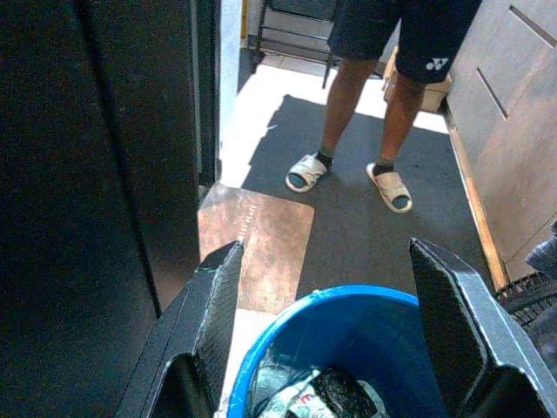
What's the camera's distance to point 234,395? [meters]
0.33 m
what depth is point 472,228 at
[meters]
1.32 m
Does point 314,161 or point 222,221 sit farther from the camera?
point 314,161
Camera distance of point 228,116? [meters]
1.22 m
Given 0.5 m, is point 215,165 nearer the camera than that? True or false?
false
